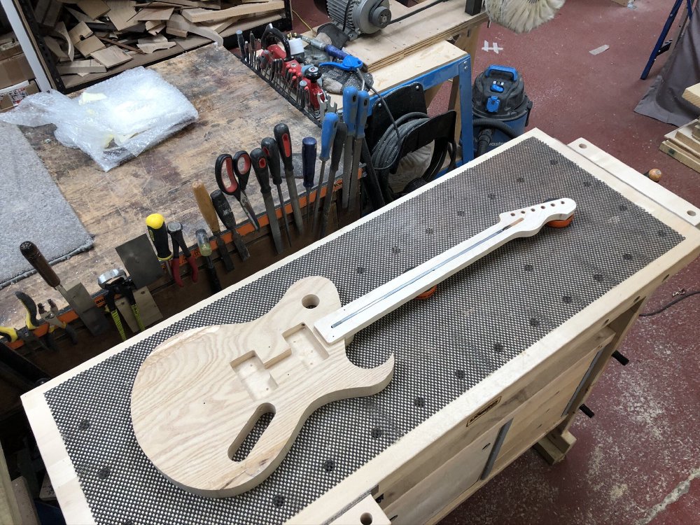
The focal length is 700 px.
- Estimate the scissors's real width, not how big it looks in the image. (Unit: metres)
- 0.08 metres
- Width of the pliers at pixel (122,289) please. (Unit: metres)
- 0.07 metres
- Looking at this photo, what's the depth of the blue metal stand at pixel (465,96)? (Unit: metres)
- 2.42 metres
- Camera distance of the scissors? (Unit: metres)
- 1.64 metres
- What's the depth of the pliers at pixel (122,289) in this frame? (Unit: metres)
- 1.55 metres
